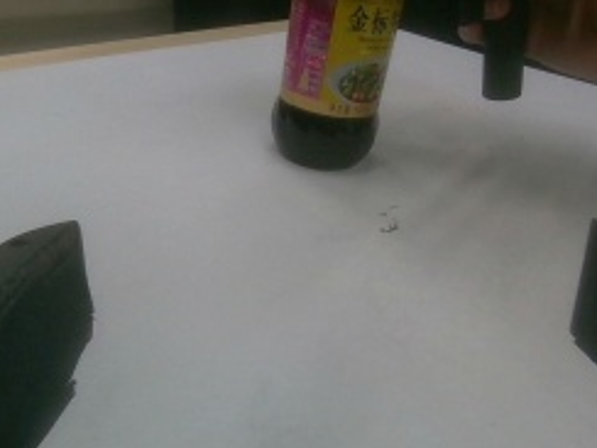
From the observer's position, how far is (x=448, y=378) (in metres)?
0.20

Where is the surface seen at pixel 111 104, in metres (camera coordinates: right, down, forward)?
(-0.131, -0.084, 0.363)

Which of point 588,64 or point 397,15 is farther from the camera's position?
point 588,64

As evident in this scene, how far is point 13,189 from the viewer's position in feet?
0.85

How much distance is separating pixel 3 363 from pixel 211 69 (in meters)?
0.42

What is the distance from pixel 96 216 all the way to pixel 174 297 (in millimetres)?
69

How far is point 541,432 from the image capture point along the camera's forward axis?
18.4 centimetres

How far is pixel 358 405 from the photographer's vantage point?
7.15 inches

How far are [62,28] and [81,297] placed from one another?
1.71m

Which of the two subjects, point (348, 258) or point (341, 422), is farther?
point (348, 258)

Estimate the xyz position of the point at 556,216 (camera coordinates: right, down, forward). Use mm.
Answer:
(150, -4, 314)

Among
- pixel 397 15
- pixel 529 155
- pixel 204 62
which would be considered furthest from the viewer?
pixel 204 62

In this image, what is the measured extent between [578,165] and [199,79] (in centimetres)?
29.5

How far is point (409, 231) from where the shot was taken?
278 mm

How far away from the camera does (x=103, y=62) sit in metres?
0.43

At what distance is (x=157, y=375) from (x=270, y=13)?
4.403 feet

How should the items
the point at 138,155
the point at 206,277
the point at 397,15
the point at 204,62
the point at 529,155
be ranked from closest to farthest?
1. the point at 206,277
2. the point at 397,15
3. the point at 138,155
4. the point at 529,155
5. the point at 204,62

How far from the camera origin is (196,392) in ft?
0.57

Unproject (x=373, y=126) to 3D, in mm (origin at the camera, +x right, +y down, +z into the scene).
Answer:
(44, -58, 316)

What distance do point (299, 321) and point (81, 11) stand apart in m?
1.66

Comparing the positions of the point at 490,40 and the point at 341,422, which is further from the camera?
the point at 490,40

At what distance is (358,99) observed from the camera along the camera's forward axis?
0.29 metres

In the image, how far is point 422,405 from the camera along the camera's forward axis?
0.610ft
